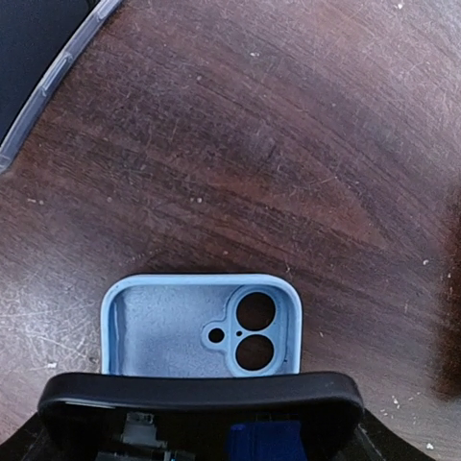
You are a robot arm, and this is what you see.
sideways offset of the case located at x=158, y=321 from fingertips: Left: 17 millimeters.
the case located at x=158, y=321 forward offset from the gripper tips along the approach axis: 36 millimeters.
